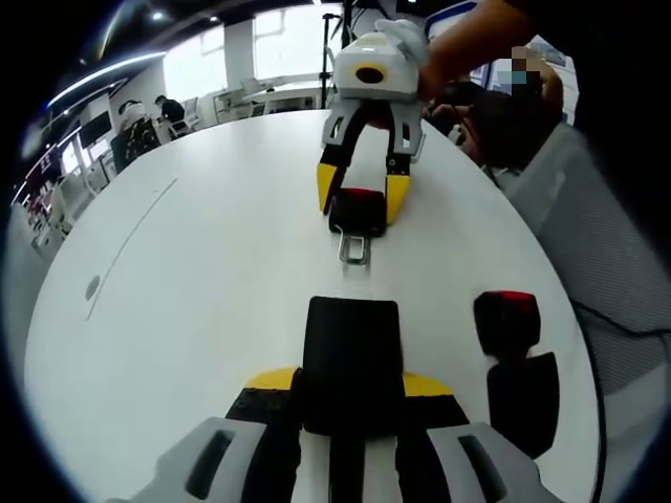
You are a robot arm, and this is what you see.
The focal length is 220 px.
<question>closer one? the surface at <311, 236> / the surface at <404, 286></question>
<answer>surface at <404, 286></answer>
<question>The surface at <239, 425> and the surface at <346, 102>: which one is nearer to the camera?</question>
<answer>surface at <239, 425></answer>
<question>Is the surface at <180, 352> set back farther from the camera than the surface at <255, 267>?</question>
<answer>No.</answer>
<question>How far does the surface at <380, 257> lie from the point of view of this shot (centimeters)? Just the number.</question>
<answer>18.6</answer>
